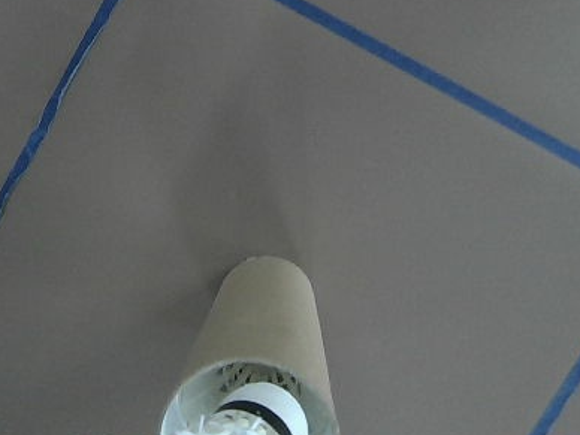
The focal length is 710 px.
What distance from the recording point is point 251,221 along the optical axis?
0.470m

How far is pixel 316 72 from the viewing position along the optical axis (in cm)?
46.0

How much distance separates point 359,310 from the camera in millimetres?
476

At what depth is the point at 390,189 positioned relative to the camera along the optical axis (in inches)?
18.43

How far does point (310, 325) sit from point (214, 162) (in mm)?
152

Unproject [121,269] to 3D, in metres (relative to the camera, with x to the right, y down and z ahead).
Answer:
(-0.114, 0.036, 0.473)

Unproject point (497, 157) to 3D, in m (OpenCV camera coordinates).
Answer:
(0.133, -0.039, 0.466)

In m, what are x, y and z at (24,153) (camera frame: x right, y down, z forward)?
(-0.180, -0.043, 0.465)

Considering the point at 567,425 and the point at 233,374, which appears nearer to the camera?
the point at 233,374

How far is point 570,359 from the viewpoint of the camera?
0.480 m

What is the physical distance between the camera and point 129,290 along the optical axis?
1.558ft

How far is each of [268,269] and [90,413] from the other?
170 mm

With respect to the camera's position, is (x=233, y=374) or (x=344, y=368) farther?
(x=344, y=368)

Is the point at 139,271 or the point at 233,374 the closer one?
the point at 233,374

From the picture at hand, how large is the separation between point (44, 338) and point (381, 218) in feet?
0.800

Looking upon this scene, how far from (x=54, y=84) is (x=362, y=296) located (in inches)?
9.85

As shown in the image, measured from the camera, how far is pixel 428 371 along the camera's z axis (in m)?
0.480

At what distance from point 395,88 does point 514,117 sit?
0.256ft

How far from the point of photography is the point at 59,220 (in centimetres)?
47.0

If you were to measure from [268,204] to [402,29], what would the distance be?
143 mm

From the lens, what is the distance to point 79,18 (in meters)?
0.455
